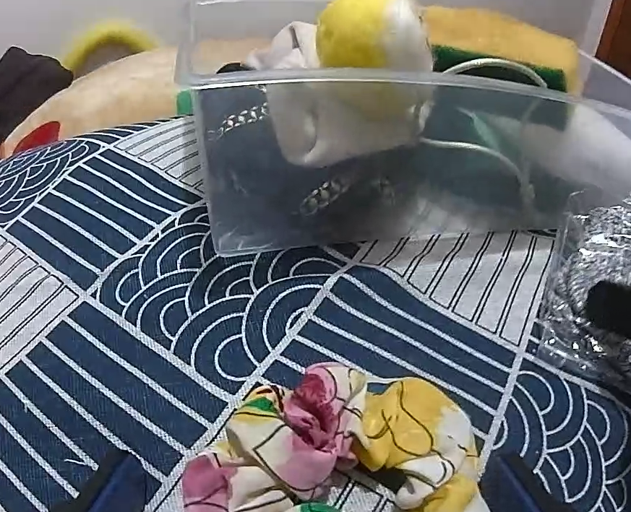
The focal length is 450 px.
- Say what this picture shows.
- A colorful floral scrunchie lies on navy and white patterned fabric in front of a clear plastic container holding various soft items, with a shiny silvery item at the right.
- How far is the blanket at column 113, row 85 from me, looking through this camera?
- It's about 502 millimetres away.
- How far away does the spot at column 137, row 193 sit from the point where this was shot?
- I'd say 195 millimetres.
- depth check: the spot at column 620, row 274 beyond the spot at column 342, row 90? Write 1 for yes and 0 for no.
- 1
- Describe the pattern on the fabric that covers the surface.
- It is a navy and white patchwork of stripes and overlapping concentric arcs.
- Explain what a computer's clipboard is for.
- It temporarily holds copied or cut data so that it can be pasted somewhere else.
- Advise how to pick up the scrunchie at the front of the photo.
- Pinch a fold of its soft fabric gently between the gripper's fingers and lift straight up.
